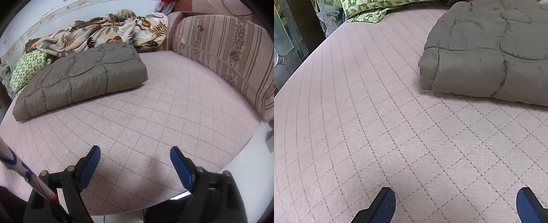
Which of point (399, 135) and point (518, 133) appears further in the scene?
point (399, 135)

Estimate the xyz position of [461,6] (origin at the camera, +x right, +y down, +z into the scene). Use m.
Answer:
(0.105, -0.256, 0.418)

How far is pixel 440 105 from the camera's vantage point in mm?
323

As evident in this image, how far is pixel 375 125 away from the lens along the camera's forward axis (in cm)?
32.0

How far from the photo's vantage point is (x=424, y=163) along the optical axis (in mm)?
252

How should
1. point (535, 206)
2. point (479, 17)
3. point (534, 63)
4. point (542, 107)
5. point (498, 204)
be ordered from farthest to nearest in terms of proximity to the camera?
point (479, 17) > point (542, 107) > point (534, 63) > point (498, 204) > point (535, 206)

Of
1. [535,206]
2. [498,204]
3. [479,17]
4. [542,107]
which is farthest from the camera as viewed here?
[479,17]

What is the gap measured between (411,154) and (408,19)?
0.51m

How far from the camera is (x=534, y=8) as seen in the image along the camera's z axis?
1.050 ft

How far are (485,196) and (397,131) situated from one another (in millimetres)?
160

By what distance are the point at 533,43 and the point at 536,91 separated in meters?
0.07

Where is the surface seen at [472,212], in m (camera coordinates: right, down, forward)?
(0.065, 0.113, 0.193)

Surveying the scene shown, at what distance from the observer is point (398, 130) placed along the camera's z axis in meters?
0.30

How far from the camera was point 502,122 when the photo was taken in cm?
27.0

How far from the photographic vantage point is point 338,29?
745mm

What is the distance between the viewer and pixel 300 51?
96.4 centimetres

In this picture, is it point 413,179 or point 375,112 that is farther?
point 375,112

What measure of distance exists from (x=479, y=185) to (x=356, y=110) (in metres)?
0.25

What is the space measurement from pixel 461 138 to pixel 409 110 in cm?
10.2

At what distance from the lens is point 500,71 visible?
0.25 metres

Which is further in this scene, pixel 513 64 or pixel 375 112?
pixel 375 112

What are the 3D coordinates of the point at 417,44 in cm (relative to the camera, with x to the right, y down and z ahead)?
(1.0, -17.2, 49.3)

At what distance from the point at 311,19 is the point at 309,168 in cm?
98.1
